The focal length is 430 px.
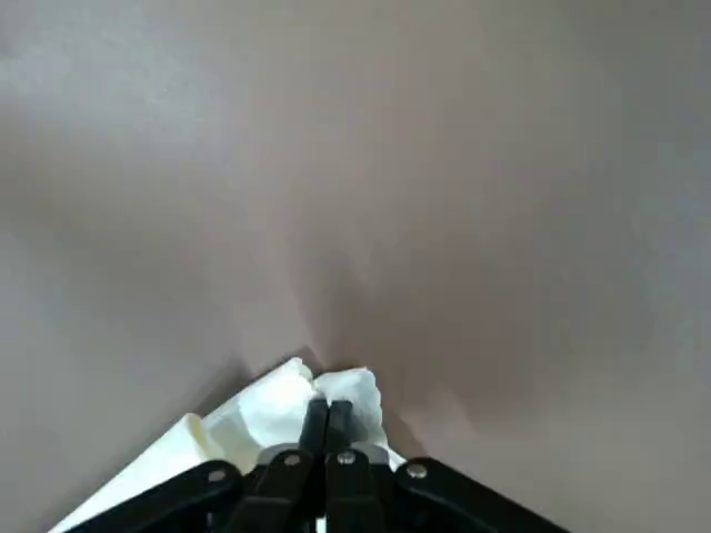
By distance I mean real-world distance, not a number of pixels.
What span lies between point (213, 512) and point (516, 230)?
12.2 centimetres

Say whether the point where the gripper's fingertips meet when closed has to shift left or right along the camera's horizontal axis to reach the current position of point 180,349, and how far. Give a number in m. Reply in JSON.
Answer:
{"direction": "left", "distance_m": 0.065}

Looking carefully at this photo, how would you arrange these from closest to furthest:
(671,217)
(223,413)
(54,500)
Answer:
(671,217) < (223,413) < (54,500)

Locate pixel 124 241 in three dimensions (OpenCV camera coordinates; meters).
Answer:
(-0.099, -0.012, 0.183)

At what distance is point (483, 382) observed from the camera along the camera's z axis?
0.493ft

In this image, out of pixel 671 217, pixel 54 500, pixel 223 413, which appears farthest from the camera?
pixel 54 500

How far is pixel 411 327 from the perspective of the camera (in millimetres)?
156

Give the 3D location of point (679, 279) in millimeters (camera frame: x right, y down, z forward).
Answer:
(103, 3, 136)

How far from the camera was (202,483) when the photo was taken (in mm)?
98

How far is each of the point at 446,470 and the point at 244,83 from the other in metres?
0.154

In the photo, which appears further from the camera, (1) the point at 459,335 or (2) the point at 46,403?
(2) the point at 46,403

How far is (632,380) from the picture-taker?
5.50 inches

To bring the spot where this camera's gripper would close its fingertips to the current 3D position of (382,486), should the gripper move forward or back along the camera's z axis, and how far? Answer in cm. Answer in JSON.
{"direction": "back", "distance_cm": 5.5}

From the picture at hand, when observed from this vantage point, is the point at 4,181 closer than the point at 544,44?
No

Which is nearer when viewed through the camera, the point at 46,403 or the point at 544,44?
the point at 544,44

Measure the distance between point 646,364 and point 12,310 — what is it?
0.261m

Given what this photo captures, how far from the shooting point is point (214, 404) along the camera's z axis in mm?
175

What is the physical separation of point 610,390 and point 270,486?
11.3 cm

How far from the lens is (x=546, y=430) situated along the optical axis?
5.74 inches

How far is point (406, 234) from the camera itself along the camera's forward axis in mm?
157

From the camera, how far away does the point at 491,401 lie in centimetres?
15.0

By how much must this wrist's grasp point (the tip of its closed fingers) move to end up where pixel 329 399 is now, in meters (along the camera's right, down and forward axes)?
(-0.001, -0.007, 0.000)

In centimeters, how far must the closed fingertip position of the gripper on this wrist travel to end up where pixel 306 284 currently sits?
5.1

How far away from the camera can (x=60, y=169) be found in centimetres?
19.1

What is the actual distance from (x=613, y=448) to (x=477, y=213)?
0.296 feet

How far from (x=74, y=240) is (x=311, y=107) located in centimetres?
12.1

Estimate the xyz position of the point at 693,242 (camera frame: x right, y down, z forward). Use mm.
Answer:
(107, -8, 135)
